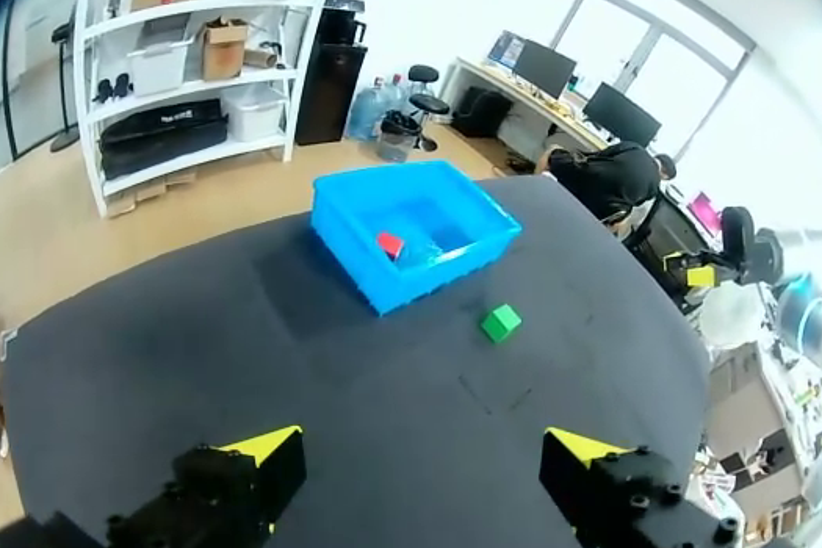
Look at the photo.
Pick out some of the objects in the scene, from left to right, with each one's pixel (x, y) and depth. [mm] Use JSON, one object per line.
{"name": "white metal shelf", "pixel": [232, 147], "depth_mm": 1334}
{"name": "white storage box", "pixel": [254, 111], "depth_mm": 1270}
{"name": "blue water bottle", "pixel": [368, 105], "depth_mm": 1817}
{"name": "red cube", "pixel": [392, 246], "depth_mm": 365}
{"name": "trash can", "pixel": [398, 133], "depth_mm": 1811}
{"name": "black stool", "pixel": [426, 104], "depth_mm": 1954}
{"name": "blue plastic bin", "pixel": [451, 229], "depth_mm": 477}
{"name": "black bag", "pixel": [481, 111], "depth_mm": 2505}
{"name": "green cube", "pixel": [501, 321], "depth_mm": 365}
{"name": "computer monitor", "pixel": [508, 47], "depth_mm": 2064}
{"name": "computer monitor", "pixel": [545, 68], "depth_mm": 1823}
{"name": "computer monitor", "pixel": [608, 108], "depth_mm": 1979}

